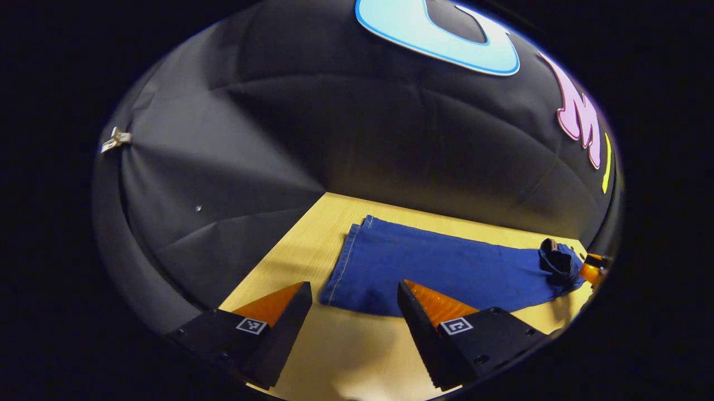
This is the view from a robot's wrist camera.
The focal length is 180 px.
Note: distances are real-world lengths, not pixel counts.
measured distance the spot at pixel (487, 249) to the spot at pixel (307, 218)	364 mm
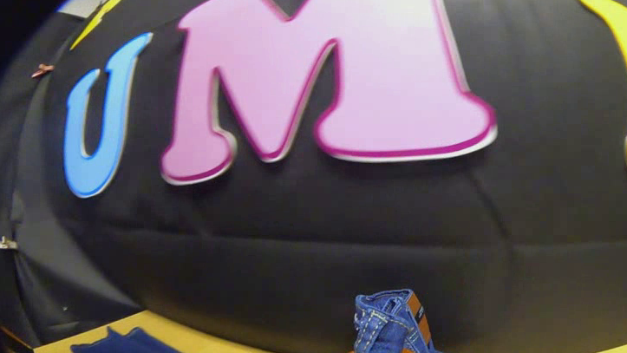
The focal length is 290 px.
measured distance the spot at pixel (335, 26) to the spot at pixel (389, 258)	335 mm
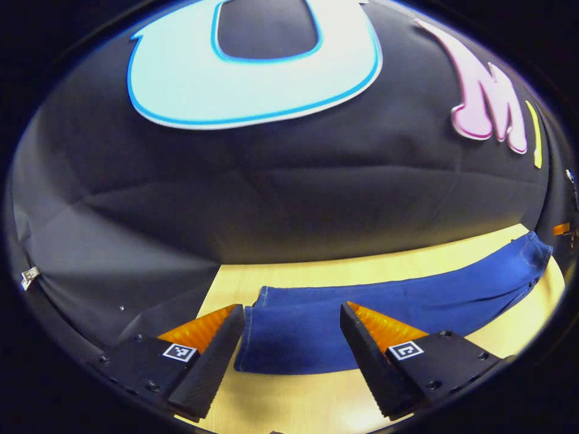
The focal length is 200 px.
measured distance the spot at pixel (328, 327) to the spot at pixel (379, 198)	252 mm
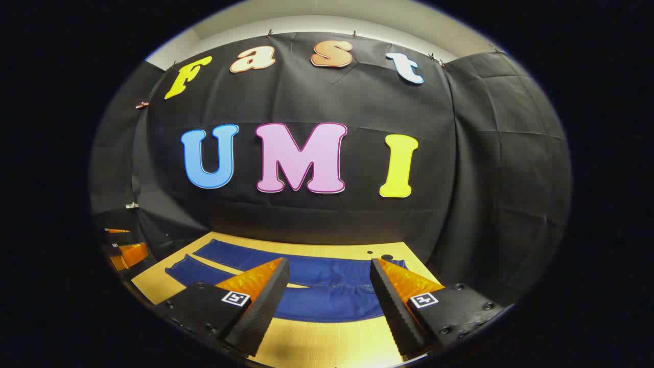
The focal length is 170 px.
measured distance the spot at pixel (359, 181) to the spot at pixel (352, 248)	365 mm
